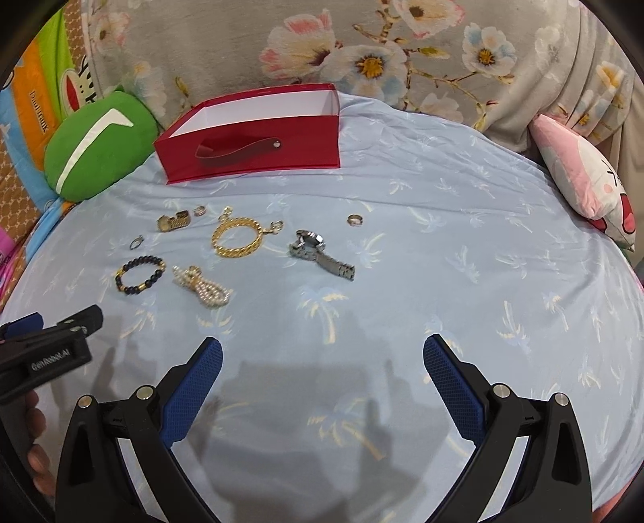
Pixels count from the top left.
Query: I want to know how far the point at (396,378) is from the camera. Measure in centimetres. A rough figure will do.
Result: Roughly 16 centimetres from the viewpoint.
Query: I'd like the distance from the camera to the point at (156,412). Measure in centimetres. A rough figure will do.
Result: It's about 6 centimetres away.
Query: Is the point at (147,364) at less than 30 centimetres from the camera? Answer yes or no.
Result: yes
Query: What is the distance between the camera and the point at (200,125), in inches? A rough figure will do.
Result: Approximately 19 inches.
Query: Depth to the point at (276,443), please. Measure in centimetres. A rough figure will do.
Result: Roughly 13 centimetres.
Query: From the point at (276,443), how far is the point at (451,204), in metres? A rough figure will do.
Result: Roughly 0.35 metres.
